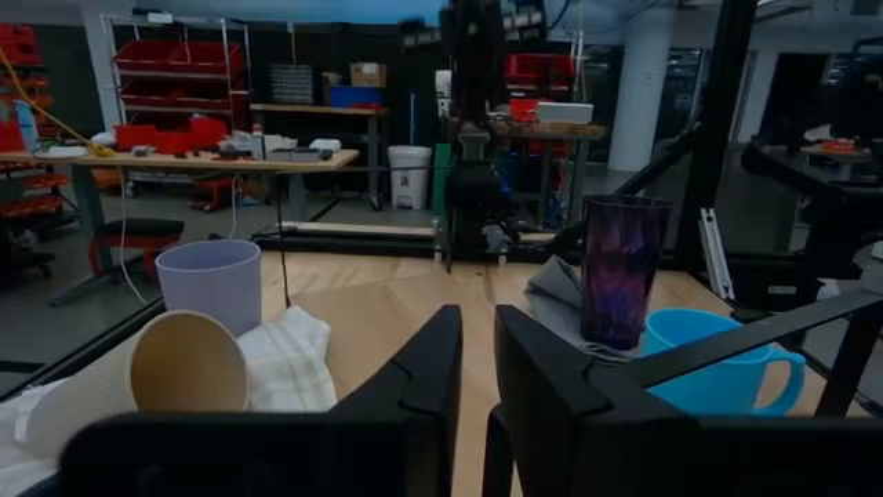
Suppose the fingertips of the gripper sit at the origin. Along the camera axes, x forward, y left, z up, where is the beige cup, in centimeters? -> [17.8, 18.7, -5.8]
